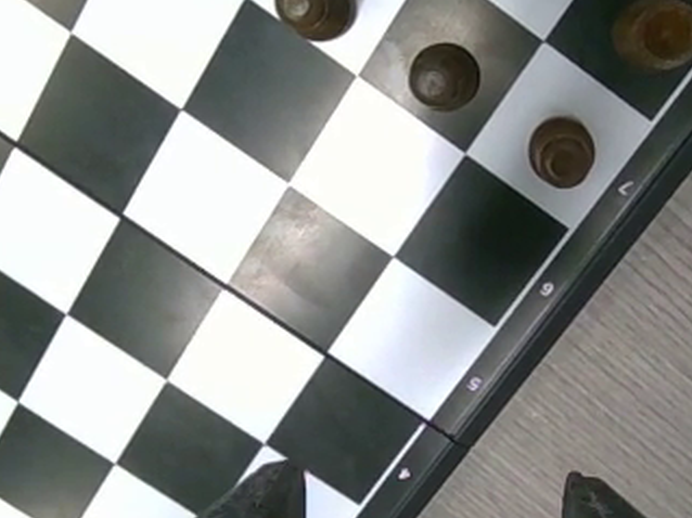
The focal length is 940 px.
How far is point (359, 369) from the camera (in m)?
0.25
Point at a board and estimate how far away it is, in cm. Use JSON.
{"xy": [22, 245], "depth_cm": 24.6}
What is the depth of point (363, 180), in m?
0.23
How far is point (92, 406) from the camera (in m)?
0.26
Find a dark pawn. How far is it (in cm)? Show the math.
Location: (443, 72)
Edge pixels: (408, 76), (480, 76)
Apparent size = 480 - 408 = 72 px
Physical size ≈ 1.7 cm
Depth = focal length * physical size / apparent size = 940 * 1.7 / 72 = 22.2 cm
